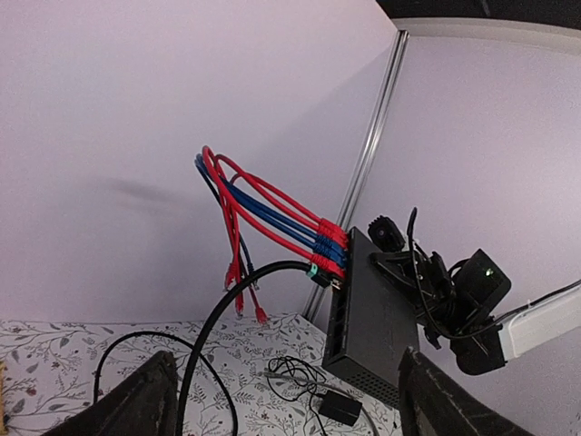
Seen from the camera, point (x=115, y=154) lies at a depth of 45.1 centimeters.
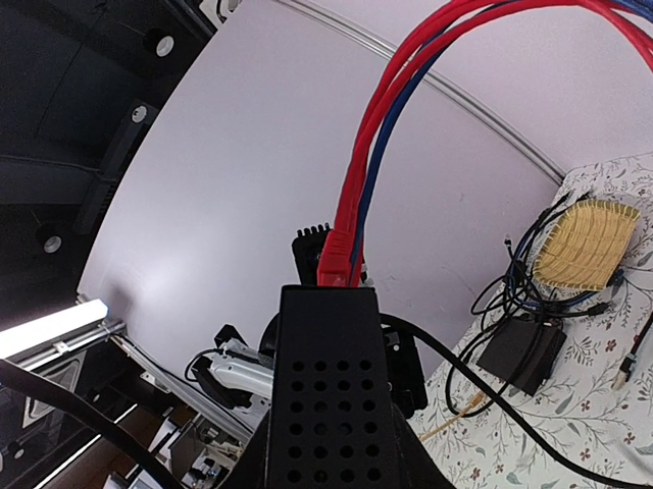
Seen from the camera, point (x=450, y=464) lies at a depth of 44.8 centimeters.
